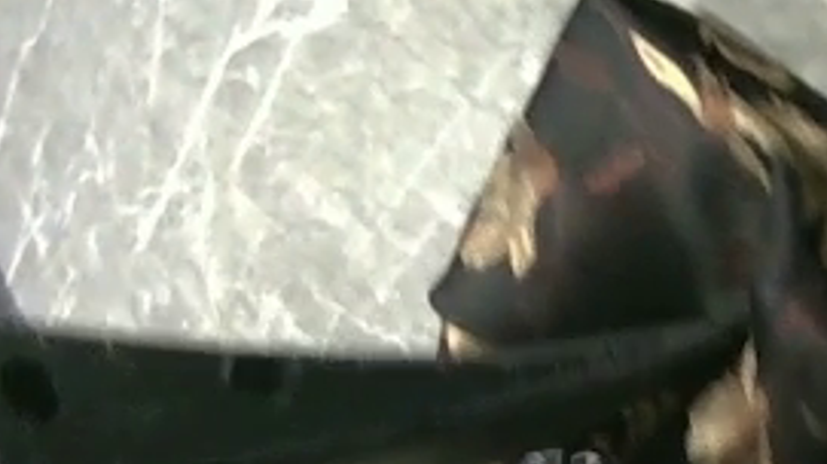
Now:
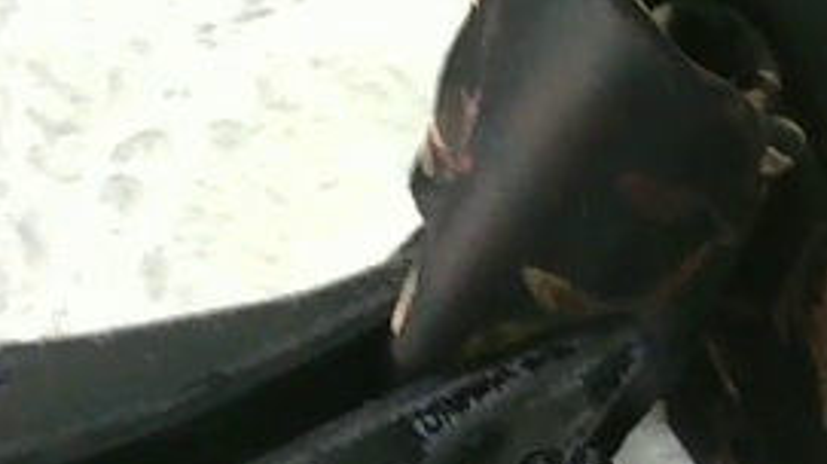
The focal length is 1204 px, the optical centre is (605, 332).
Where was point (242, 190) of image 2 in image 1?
[330, 100]
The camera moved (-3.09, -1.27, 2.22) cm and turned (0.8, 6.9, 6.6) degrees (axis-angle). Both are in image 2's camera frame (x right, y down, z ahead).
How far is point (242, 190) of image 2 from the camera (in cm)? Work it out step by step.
Match in image 1: (330, 100)
Lens distortion: small
With the camera's turn undone = (330, 100) rotated by (-0.8, -6.9, -6.6) degrees = (148, 152)
Shift in x = 148 - 242 = -94 px
Pixels from centre = 148 - 605 = -457 px
Depth = (focal length * move right - pixels from centre * move ahead) / shift = (1204 * (-3.09) - (-457) * 2.22) / (-94) = (-3720.36 - (-1014.54)) / (-94) = -2705.82 / (-94) = 28.8 cm
